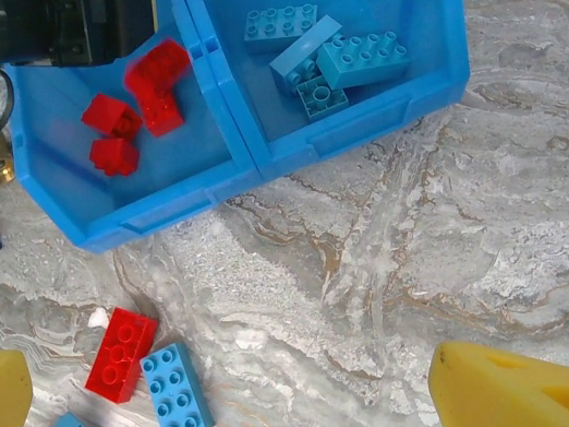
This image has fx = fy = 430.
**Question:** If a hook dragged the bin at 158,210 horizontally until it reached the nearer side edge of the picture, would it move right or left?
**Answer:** Left

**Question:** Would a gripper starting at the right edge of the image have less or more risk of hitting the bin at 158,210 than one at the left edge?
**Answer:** Less

